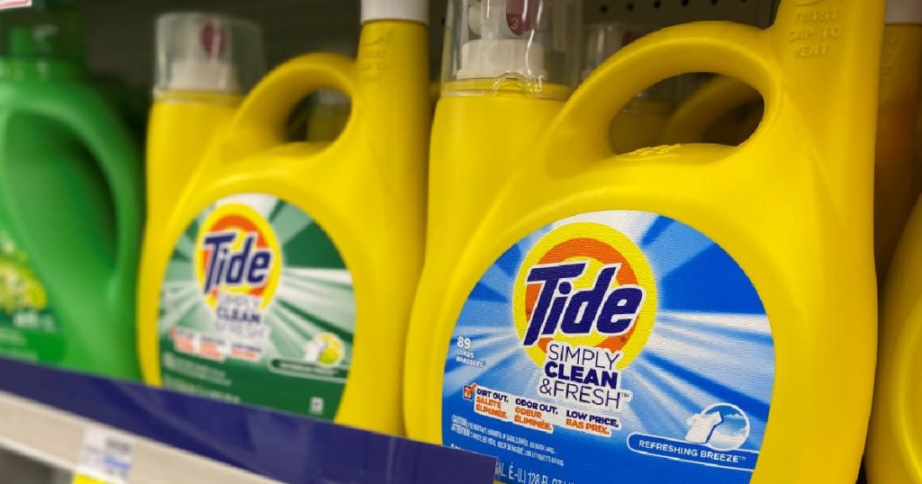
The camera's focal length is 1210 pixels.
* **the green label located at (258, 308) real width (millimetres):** 142
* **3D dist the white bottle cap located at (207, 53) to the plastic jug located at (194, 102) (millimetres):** 35
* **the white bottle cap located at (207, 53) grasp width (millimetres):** 73
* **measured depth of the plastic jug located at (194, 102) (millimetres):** 827
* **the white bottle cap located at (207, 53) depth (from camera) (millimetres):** 831
